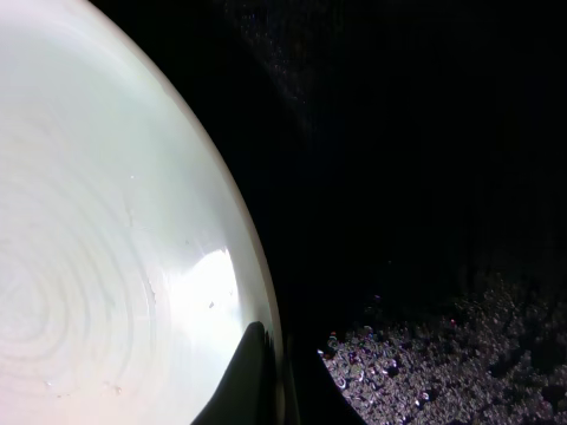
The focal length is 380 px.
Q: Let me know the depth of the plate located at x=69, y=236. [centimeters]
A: 10.0 centimeters
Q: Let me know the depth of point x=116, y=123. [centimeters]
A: 9.0 centimeters
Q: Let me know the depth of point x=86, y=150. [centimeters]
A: 9.3 centimeters
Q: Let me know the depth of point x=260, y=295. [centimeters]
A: 9.4 centimeters
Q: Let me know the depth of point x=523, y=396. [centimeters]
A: 9.3 centimeters
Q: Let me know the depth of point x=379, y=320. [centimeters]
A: 9.5 centimeters
